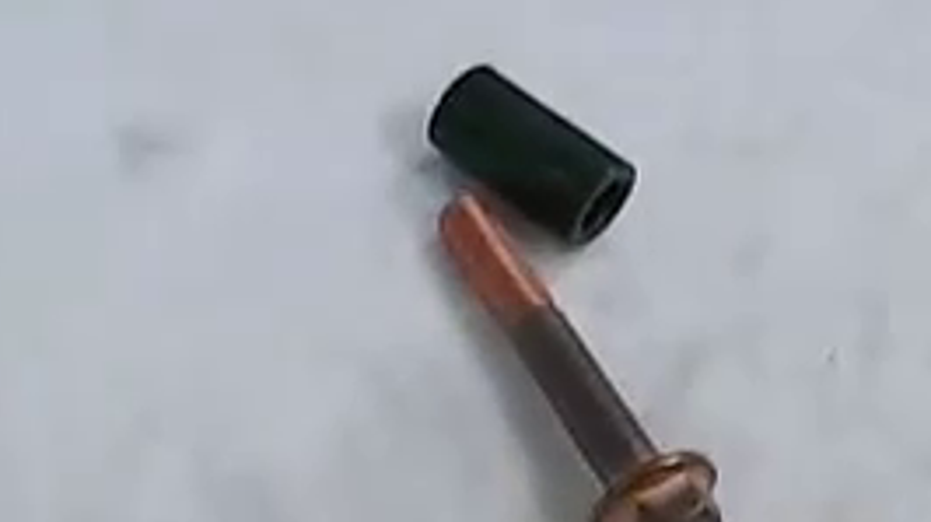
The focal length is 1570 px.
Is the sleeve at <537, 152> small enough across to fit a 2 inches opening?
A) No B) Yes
B
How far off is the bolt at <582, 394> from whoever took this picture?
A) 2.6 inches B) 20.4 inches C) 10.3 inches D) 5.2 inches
C
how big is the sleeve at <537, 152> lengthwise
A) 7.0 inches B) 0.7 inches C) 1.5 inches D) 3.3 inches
C
